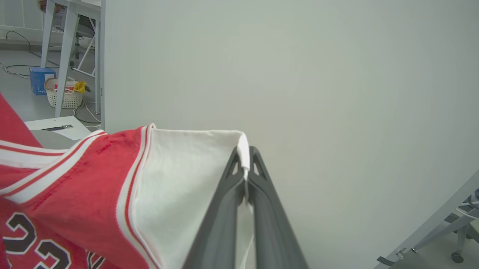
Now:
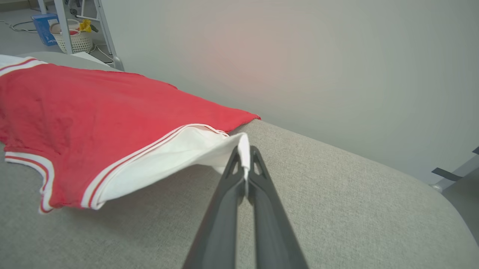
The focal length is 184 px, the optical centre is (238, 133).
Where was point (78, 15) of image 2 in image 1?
[75, 67]
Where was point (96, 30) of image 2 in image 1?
[89, 90]
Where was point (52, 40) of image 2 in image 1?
[42, 91]
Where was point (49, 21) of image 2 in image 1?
[46, 75]
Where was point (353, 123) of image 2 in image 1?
[294, 225]
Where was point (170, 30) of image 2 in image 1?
[158, 128]
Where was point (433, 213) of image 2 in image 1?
out of view
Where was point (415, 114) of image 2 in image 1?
[336, 226]
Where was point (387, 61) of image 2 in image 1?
[312, 187]
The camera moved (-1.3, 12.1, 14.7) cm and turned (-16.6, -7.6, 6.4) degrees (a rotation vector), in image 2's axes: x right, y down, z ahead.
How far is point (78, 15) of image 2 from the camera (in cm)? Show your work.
In image 1: (75, 67)
Lens distortion: too large to triangulate
Estimated depth ~ 194.5 cm
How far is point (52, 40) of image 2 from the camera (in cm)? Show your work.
In image 1: (42, 91)
Lens distortion: too large to triangulate
Estimated depth ~ 133.8 cm
